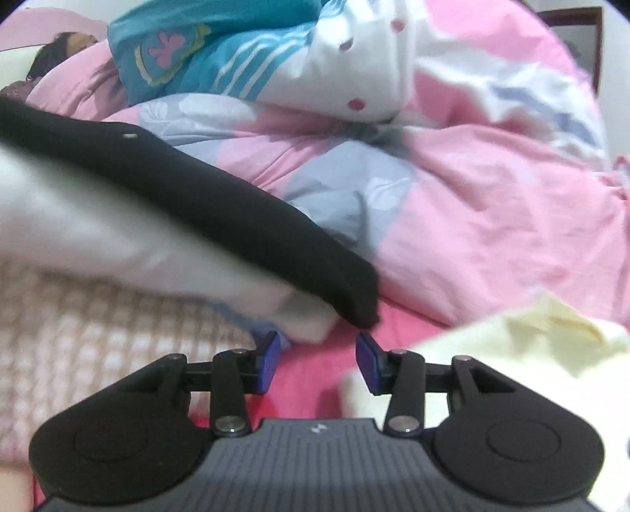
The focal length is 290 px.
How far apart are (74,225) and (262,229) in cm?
8.8

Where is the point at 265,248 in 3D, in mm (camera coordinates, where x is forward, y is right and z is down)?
(147, -26, -11)

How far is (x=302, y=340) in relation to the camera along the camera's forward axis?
227 millimetres

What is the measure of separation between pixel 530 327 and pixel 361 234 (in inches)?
7.50

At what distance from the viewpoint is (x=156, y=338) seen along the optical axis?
135mm

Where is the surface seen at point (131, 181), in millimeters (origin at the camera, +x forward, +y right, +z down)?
(92, -70, -34)

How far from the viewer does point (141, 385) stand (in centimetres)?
7.5

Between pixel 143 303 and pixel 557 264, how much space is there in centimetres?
38.4

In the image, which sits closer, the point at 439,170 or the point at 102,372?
the point at 102,372

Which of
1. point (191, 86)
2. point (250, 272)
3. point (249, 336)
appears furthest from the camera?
point (191, 86)

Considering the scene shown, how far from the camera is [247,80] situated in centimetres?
32.6

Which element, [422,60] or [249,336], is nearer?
[249,336]

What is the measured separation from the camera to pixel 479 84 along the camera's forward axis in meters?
0.295

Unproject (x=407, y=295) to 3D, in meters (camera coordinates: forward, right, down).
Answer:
(0.271, 0.086, 0.024)

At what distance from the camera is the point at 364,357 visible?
0.124m

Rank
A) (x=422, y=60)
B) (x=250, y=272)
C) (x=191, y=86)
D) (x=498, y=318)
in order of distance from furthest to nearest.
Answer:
(x=191, y=86) → (x=422, y=60) → (x=498, y=318) → (x=250, y=272)

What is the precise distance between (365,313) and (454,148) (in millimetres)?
258

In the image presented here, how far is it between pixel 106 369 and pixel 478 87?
0.474 meters

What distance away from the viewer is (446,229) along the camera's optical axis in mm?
284

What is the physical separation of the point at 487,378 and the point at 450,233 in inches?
9.09

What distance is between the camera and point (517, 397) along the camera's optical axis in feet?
0.203

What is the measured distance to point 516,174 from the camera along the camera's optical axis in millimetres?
294

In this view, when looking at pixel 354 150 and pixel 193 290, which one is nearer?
pixel 193 290
